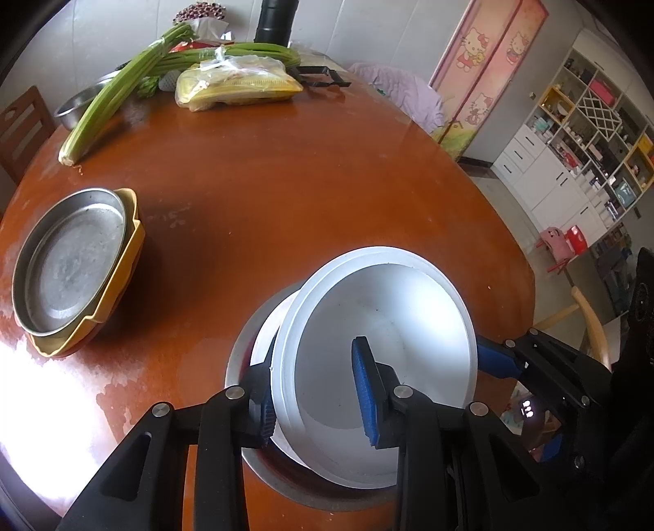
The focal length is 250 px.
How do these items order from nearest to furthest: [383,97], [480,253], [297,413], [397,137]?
[297,413] → [480,253] → [397,137] → [383,97]

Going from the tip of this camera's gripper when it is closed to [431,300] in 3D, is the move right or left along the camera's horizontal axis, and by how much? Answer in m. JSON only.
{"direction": "right", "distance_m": 0.057}

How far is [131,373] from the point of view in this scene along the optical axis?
134 mm

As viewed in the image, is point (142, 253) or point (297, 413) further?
point (142, 253)

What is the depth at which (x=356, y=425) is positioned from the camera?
123 mm

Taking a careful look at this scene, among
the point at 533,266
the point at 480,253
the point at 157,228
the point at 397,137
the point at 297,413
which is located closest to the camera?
the point at 297,413

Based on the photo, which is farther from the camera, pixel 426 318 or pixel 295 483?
pixel 426 318

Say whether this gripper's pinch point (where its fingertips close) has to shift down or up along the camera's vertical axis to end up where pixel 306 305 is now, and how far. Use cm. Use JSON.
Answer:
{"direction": "up", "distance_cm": 2.6}

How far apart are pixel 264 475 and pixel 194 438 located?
0.178ft

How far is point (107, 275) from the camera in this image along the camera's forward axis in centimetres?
11.6

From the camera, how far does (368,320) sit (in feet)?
0.476

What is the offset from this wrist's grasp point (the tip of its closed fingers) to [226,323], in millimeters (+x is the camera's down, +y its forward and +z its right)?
(-3, 42, -70)

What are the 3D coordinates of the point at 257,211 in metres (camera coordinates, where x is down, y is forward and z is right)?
(-0.065, 0.229, -0.062)

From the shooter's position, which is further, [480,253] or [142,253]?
[480,253]

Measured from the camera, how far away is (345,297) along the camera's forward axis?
0.136m

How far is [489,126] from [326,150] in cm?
252.5

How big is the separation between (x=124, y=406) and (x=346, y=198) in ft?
0.936

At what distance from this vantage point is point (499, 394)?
0.194 meters

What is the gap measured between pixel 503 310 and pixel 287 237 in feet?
0.866

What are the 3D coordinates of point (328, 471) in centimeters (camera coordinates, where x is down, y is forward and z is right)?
(6.9, 7.2, 0.2)

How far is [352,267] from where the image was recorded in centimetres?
10.2

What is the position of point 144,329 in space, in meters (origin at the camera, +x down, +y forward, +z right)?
(0.037, 0.153, -0.134)

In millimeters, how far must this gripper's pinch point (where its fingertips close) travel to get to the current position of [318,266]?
96

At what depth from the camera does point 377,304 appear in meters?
0.144

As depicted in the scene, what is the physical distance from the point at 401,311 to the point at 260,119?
0.347m

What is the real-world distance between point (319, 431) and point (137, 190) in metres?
0.286

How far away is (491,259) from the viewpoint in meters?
0.285
